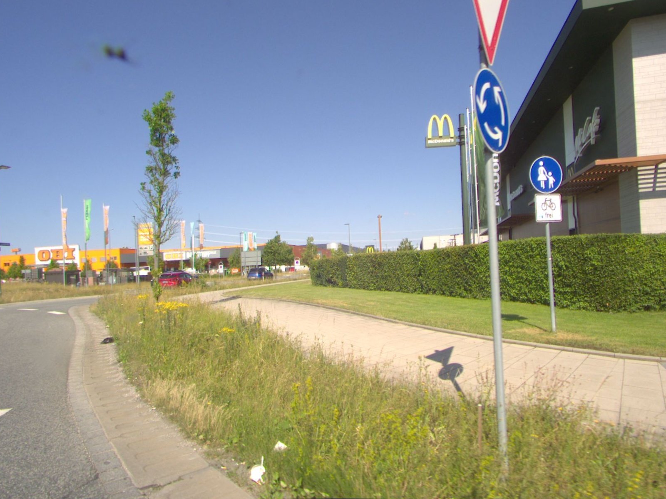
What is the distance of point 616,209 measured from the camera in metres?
15.5

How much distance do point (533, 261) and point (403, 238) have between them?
217ft

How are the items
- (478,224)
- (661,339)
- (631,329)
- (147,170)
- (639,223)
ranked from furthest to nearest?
(478,224)
(639,223)
(147,170)
(631,329)
(661,339)

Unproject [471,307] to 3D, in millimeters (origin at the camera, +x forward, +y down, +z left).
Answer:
(10907, 1488, -3724)

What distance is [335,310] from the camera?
11.4 metres

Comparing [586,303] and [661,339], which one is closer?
[661,339]

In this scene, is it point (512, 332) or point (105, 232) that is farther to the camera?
point (105, 232)

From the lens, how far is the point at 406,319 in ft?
28.9

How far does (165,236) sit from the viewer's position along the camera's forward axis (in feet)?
39.2

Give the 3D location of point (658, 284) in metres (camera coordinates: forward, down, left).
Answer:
(8.60, 0.71, -6.91)

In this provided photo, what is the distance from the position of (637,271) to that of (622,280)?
35cm

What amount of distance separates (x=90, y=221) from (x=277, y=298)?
3873 centimetres

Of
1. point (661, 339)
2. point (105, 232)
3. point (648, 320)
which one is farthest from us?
point (105, 232)

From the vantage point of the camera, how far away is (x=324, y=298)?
14.0 m

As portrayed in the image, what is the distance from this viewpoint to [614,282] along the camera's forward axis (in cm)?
893

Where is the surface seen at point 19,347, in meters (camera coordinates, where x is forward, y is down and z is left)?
(7.46, 1.71, 5.70)

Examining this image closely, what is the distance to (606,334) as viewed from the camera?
6.83m

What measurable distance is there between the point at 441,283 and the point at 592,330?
673cm

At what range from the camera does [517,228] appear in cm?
3547

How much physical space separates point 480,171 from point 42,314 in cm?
2013

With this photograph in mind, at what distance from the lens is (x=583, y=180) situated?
51.7 feet

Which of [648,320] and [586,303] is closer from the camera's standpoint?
[648,320]

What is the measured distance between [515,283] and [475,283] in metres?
1.56
